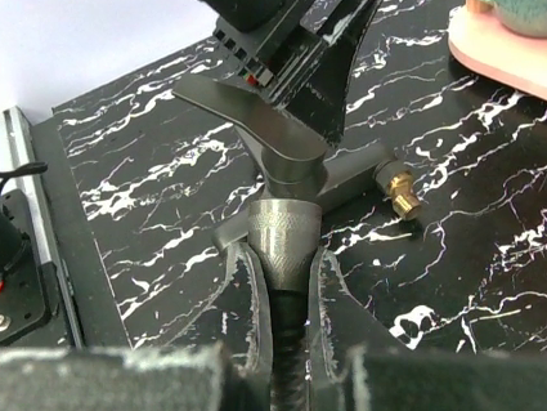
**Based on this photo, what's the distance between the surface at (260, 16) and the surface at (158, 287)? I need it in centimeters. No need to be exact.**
24 centimeters

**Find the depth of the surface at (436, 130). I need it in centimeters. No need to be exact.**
48 centimeters

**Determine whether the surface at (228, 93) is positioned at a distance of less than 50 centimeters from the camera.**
yep

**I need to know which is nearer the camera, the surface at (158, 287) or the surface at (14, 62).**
the surface at (158, 287)

